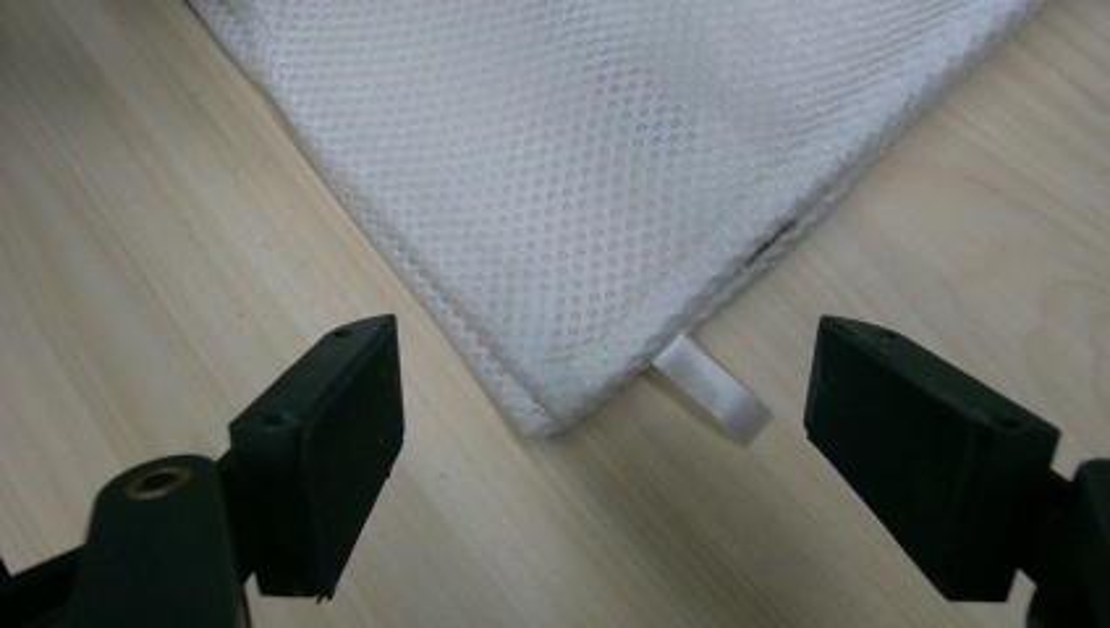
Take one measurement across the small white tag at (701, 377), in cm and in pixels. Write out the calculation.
True size: about 3.1 cm
Edges: (667, 346), (760, 431)
Size in pixels = sqrt((760 - 667)^2 + (431 - 346)^2) = 126 px
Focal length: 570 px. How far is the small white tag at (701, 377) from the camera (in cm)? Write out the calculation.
Depth = focal length * true size / size in pixels = 570 * 3.1 / 126 = 14.0 cm
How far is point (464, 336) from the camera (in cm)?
15.3
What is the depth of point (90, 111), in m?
0.183
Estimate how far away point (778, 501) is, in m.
0.137
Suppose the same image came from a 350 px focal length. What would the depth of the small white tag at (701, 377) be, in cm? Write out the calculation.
Depth = focal length * true size / size in pixels = 350 * 3.1 / 126 = 8.6 cm
